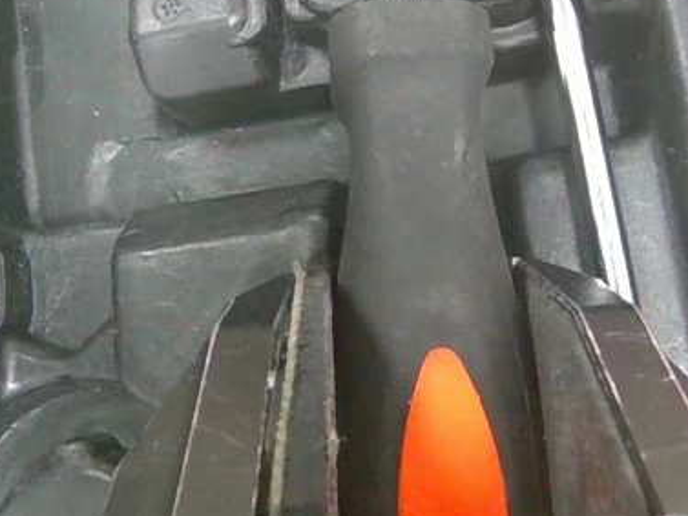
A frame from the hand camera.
Q: Checking: how far is the spot at pixel x=143, y=474 from my camera right now? In cm, please.
A: 6.2cm
Q: I'd like to know the distance between the spot at pixel x=533, y=103 and the spot at pixel x=500, y=150. In cm, please.
A: 1.0cm
Q: Any idea how far the spot at pixel x=152, y=205 is from the spot at pixel x=188, y=203? In cm, please.
A: 1.7cm
Q: Work out how far the spot at pixel x=500, y=150 is from the camera's viewpoint. In cm, please.
A: 11.9cm
Q: Looking at this photo, is the spot at pixel x=271, y=354 or the spot at pixel x=188, y=203 farther from where the picture was taken?
A: the spot at pixel x=188, y=203
Q: Is the spot at pixel x=533, y=103 farther from the camera than the spot at pixel x=274, y=394, or is it the other way around?
A: the spot at pixel x=533, y=103
